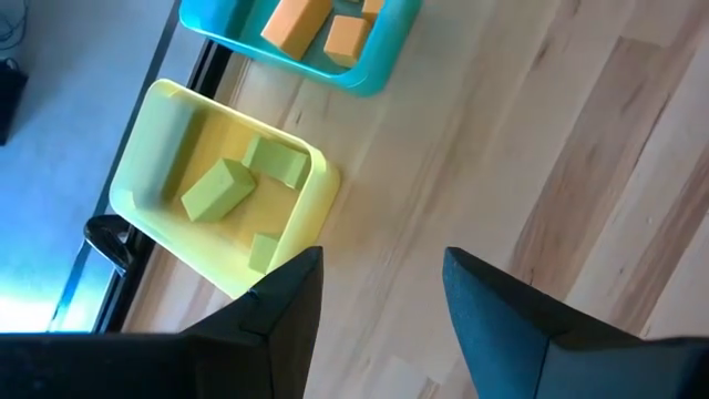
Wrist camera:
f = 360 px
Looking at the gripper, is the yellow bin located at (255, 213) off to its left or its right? left
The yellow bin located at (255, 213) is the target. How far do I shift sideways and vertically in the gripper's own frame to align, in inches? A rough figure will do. left 4 in; down 3 in
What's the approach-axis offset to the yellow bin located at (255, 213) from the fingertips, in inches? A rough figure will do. 9 in
